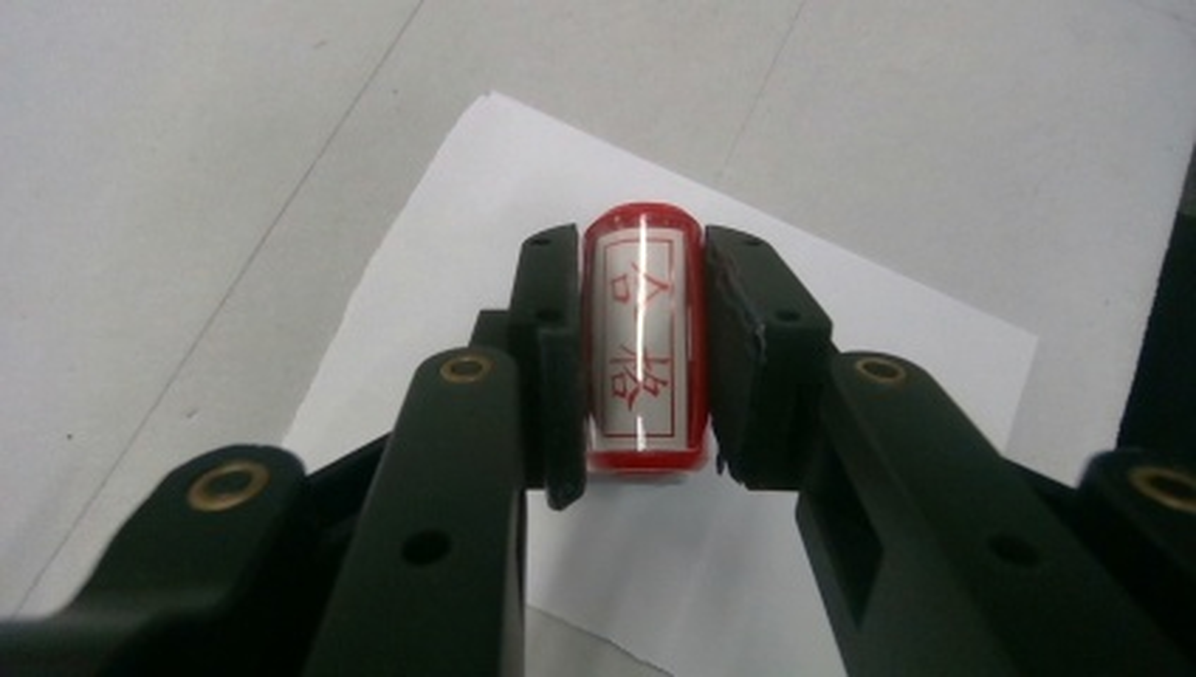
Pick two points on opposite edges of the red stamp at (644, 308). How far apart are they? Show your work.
Physical span ≈ 4.7 cm
Edges: (642, 204), (648, 472)
Apparent span = √((648 − 642)² + (472 − 204)²) = 268 px
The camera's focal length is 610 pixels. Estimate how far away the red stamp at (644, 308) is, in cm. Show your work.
Depth = focal length × physical span / apparent span = 610 × 4.7 / 268 = 10.7 cm
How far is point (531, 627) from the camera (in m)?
0.126
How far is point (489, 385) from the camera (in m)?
0.077
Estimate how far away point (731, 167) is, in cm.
15.1
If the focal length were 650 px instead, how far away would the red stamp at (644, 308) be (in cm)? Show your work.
Depth = focal length × physical span / apparent span = 650 × 4.7 / 268 = 11.4 cm
